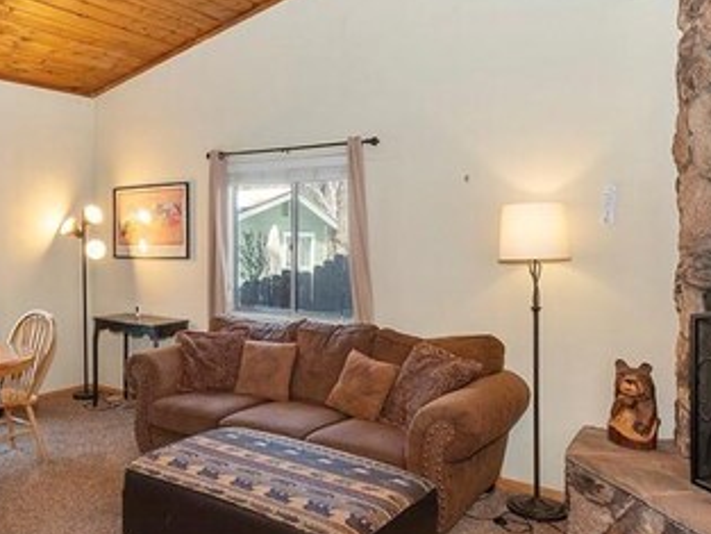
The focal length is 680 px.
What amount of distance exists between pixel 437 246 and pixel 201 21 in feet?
7.63

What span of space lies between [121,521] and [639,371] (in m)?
2.53

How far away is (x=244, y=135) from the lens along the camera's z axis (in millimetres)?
4800

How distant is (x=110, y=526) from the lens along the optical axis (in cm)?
314

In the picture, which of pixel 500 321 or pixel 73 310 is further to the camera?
pixel 73 310

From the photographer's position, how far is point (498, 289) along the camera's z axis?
390 centimetres

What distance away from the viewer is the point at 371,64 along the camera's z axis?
4212mm

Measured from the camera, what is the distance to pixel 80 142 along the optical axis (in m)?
5.53

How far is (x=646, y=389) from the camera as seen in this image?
3.32m

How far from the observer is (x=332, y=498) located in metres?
2.51

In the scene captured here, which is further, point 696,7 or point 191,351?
point 191,351

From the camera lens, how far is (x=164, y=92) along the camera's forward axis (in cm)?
517

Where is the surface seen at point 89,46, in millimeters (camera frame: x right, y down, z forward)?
(-1934, -1598, 4666)

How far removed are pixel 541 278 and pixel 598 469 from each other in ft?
3.46

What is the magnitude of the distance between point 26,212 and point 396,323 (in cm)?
312

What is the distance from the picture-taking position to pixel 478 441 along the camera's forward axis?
3152mm

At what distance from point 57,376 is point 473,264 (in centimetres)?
358

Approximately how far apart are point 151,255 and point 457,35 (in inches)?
115

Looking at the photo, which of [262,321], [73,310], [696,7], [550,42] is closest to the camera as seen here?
[696,7]

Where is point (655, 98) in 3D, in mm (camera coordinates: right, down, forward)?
(1416, -812, 3450)

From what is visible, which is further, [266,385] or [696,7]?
[266,385]

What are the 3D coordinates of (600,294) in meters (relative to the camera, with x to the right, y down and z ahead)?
(1.22, 0.14, 3.64)

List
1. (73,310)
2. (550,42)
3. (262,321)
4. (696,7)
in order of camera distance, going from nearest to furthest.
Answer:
(696,7), (550,42), (262,321), (73,310)
